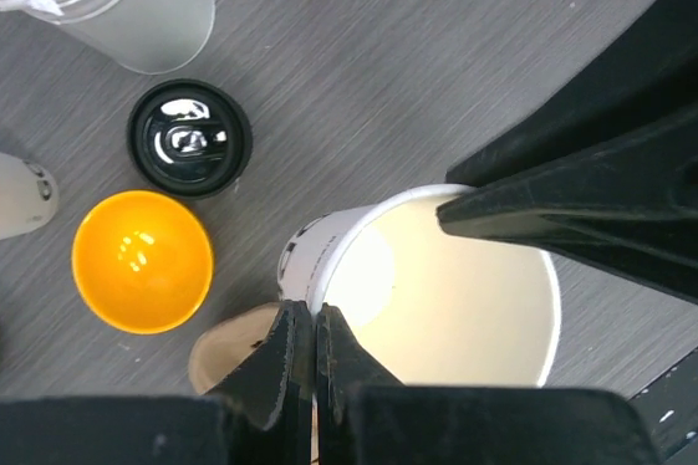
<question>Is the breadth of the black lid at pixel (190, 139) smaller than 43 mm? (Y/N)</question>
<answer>N</answer>
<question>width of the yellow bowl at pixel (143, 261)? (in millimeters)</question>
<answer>111</answer>
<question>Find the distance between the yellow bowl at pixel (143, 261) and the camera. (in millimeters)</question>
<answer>412</answer>
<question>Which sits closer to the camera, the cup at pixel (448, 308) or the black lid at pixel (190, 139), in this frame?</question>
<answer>cup</answer>
